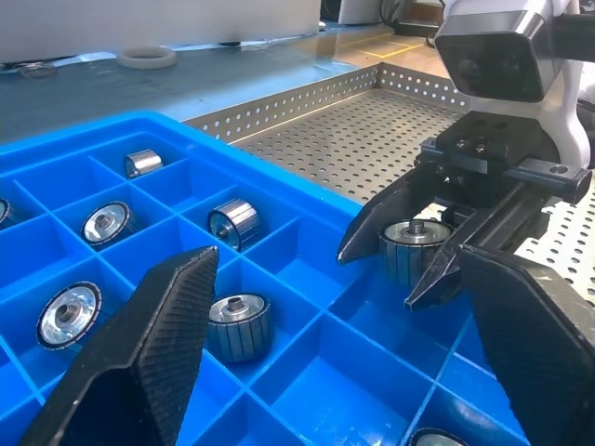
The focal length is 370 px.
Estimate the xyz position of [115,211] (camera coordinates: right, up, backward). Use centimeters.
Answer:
(-12.1, 0.9, -23.8)

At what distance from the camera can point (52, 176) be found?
259 mm

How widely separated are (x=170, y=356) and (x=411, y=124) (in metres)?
0.483

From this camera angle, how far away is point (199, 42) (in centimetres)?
69.8

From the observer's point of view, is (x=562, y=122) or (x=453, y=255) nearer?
(x=453, y=255)

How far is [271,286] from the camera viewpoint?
0.644ft

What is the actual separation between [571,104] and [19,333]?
28.2 centimetres

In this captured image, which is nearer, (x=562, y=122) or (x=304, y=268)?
(x=562, y=122)

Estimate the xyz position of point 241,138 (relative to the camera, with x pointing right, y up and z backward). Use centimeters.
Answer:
(-6.6, 9.8, -41.7)

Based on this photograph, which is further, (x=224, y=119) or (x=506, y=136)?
(x=224, y=119)

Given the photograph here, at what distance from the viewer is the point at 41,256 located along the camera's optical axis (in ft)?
0.730

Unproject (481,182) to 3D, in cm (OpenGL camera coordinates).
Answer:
(8.9, 2.0, -17.6)

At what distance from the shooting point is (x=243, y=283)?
20.8 cm

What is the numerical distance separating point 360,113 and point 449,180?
1.129 ft

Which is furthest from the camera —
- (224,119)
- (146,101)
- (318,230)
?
(146,101)

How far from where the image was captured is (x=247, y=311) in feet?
0.609

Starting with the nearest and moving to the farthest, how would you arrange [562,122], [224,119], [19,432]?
[19,432], [562,122], [224,119]

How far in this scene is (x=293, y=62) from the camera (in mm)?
688

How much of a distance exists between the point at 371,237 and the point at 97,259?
0.478ft

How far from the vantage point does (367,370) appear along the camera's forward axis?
0.569ft

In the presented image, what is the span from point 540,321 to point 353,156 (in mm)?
344

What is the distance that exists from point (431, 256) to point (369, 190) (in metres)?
0.191

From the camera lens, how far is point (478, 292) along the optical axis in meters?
0.091
